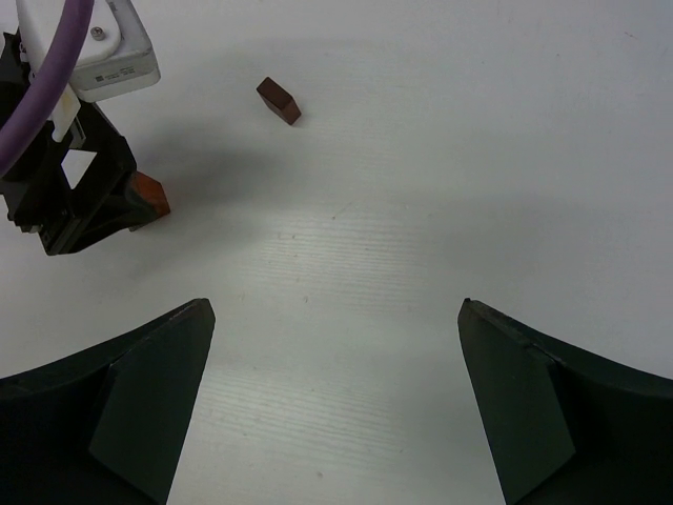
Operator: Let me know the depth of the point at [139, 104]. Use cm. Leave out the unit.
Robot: 37.2
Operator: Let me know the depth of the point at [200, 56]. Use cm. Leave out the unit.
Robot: 36.9
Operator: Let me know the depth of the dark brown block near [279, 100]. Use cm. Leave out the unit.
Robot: 31.8
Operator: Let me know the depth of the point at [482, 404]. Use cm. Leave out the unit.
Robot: 12.5
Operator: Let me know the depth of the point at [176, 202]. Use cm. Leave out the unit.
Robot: 35.3
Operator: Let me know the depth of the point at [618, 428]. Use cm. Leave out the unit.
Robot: 6.3
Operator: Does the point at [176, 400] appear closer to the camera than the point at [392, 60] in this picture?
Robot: yes
